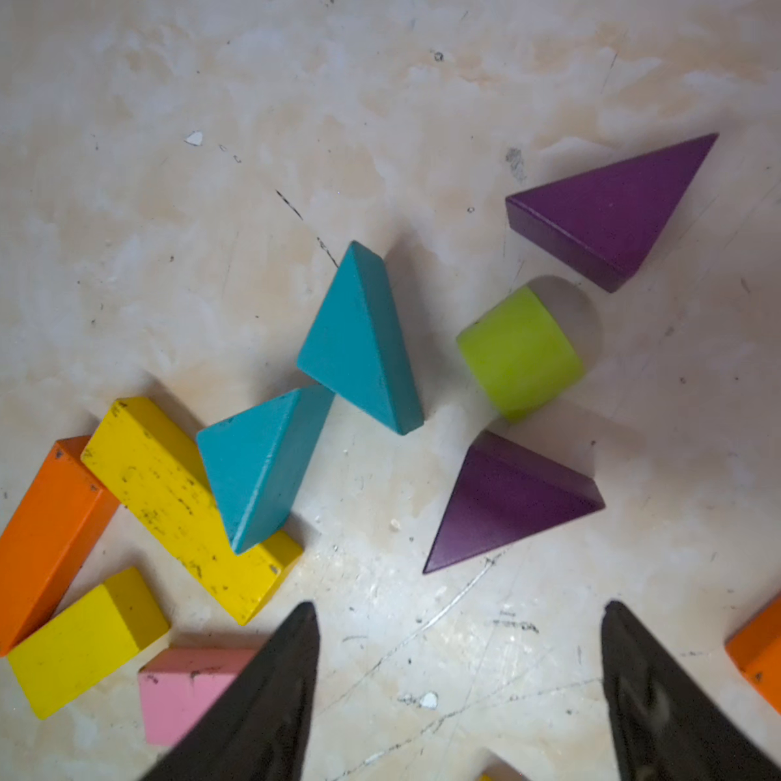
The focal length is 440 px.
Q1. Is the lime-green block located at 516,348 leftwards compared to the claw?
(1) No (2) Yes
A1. 1

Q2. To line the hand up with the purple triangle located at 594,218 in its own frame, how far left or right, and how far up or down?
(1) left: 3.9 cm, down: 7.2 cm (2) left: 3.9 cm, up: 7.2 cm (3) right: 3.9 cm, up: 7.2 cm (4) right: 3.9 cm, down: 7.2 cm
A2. 3

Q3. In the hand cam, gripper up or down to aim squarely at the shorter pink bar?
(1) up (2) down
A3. 2

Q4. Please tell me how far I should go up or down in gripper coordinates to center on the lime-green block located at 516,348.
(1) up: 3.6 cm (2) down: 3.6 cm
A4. 1

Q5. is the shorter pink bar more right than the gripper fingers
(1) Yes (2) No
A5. 2

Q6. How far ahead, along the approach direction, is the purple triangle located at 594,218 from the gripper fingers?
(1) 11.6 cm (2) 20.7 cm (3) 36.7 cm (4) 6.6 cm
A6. 4

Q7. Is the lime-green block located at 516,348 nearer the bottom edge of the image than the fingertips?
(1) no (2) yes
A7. 1

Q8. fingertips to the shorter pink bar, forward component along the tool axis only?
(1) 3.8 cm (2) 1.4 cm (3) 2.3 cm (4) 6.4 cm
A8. 1

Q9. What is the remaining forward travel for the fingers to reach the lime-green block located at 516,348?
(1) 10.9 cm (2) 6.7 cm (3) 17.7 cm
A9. 2

